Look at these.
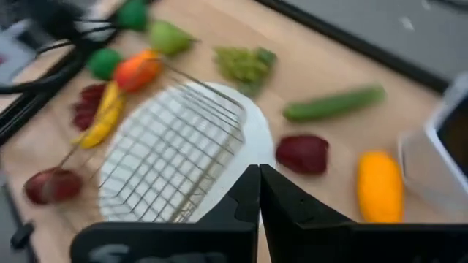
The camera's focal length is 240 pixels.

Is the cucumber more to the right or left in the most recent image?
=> right
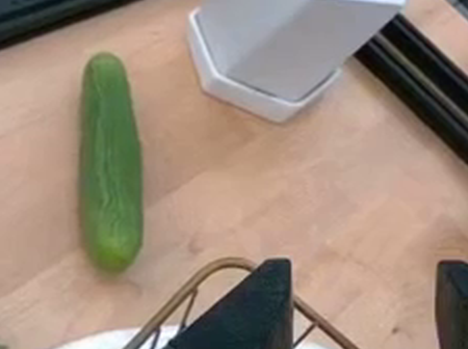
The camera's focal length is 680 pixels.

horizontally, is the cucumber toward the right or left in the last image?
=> left
